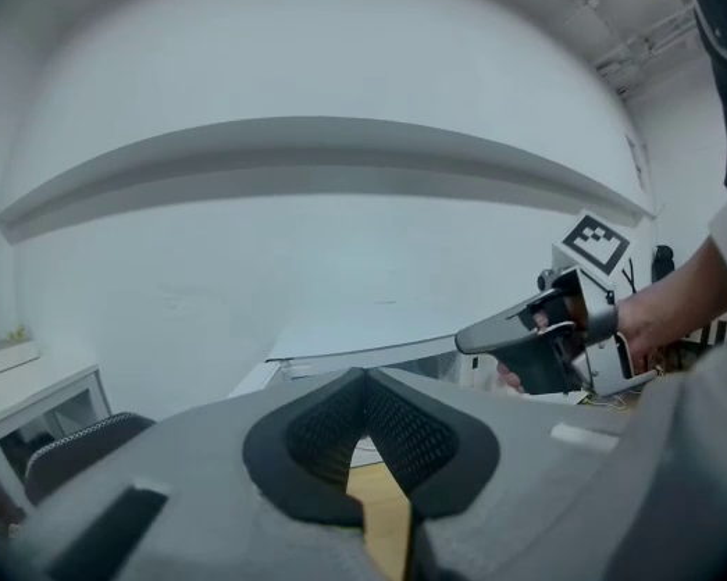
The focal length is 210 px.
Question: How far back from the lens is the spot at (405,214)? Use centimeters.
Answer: I'd say 64.9 centimeters.

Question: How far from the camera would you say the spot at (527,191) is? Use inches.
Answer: Its depth is about 29.4 inches.

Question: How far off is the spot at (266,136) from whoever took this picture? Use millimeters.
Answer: 474 millimeters.

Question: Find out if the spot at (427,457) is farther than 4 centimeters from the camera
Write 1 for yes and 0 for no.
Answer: 1

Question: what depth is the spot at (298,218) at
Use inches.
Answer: About 23.3 inches.

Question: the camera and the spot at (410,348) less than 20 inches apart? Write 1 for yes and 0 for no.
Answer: 1

